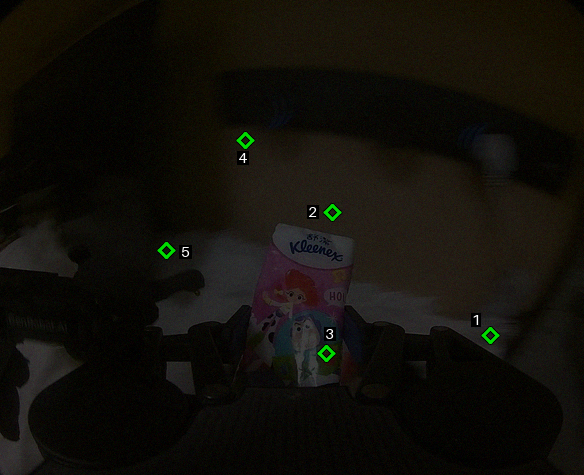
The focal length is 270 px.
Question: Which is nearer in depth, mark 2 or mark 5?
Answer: Mark 2

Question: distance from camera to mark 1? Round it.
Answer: 12 inches

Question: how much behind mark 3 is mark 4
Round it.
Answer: 10 inches

